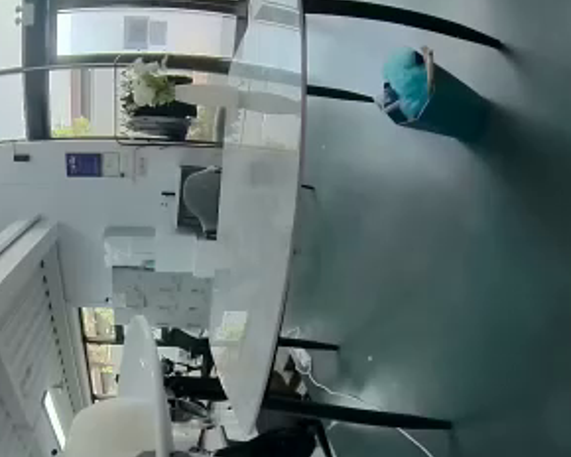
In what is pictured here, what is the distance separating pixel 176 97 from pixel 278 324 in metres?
0.802

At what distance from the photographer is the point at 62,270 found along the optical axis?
10.947 feet

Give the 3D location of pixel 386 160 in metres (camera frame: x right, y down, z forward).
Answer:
(0.438, -0.294, 1.380)

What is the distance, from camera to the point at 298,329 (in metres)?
2.017

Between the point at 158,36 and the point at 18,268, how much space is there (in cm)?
314.2

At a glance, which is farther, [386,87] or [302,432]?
[302,432]

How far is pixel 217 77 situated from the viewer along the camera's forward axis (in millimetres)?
3687

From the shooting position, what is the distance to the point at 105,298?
3694mm

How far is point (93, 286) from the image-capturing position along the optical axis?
11.727 ft

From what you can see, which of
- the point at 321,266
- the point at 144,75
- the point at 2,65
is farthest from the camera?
the point at 2,65

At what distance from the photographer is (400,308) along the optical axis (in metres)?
1.223

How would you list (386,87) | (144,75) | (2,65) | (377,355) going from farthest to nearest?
(2,65) > (377,355) > (386,87) > (144,75)

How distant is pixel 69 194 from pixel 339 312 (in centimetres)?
340.8

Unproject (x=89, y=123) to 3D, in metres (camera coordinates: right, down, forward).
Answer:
(-2.269, -1.456, 3.203)

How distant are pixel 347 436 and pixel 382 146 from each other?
1402mm

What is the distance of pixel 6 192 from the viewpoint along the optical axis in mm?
2774

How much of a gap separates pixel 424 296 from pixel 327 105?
1.226 meters

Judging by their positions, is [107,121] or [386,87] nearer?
[386,87]

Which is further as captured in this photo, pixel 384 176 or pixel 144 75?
pixel 384 176

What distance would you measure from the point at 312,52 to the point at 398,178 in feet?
3.864

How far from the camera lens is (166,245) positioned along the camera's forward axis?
131.22 inches

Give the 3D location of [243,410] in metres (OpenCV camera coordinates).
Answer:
(-0.085, 0.475, 0.695)

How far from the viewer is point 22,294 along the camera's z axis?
251.9 centimetres
